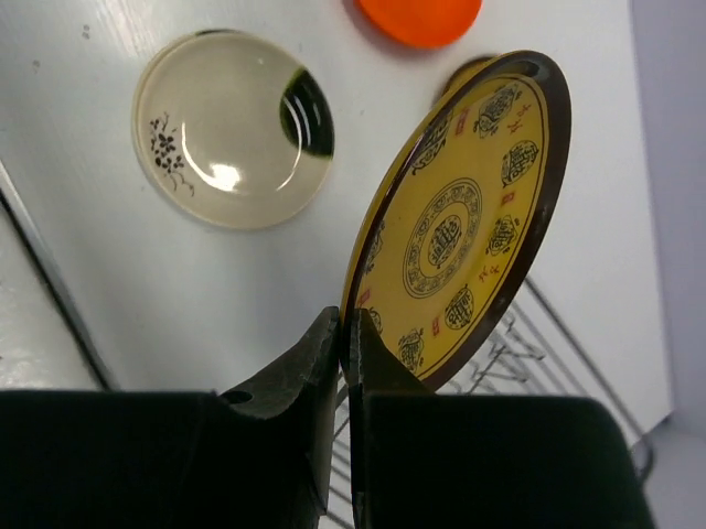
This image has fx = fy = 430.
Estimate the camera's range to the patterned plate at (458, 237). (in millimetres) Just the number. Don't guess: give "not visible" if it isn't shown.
196
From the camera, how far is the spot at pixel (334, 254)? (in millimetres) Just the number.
413
